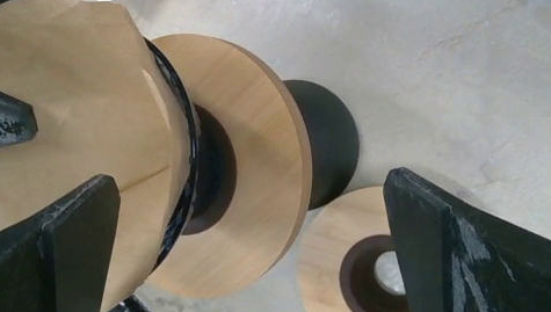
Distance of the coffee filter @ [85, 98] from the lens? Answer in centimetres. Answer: That's 15.8 centimetres.
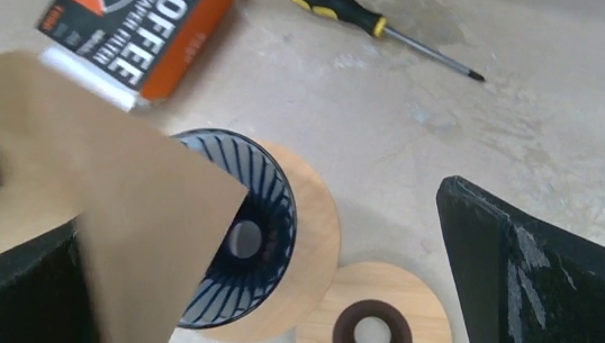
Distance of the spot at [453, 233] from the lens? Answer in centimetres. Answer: That's 13.3 centimetres.
